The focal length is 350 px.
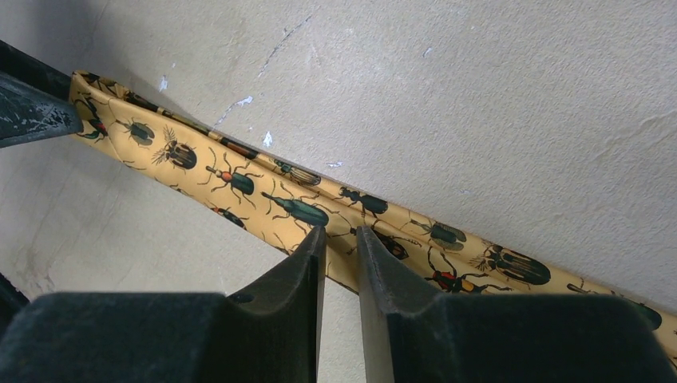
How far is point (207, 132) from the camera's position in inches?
6.94

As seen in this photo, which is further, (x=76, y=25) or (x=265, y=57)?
(x=76, y=25)

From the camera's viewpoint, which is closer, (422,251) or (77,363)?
(77,363)

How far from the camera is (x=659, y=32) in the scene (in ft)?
0.344

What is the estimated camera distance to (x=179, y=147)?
177 mm

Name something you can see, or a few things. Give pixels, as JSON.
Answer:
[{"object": "tie", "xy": [239, 179]}]

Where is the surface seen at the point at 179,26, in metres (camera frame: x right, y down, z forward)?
(-0.083, -0.086, 0.173)

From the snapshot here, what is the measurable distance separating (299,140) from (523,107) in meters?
0.092

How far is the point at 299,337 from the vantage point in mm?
77

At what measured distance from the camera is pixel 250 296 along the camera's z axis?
7.5 cm

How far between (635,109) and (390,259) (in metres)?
0.093

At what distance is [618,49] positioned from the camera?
109 millimetres

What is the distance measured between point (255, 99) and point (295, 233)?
6.6cm

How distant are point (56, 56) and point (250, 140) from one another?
0.152 metres

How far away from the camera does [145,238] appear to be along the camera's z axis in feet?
0.695

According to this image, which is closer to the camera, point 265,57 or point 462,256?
point 462,256

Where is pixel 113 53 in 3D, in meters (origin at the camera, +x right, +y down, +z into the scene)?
(-0.130, -0.081, 0.193)

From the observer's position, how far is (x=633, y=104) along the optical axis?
110mm
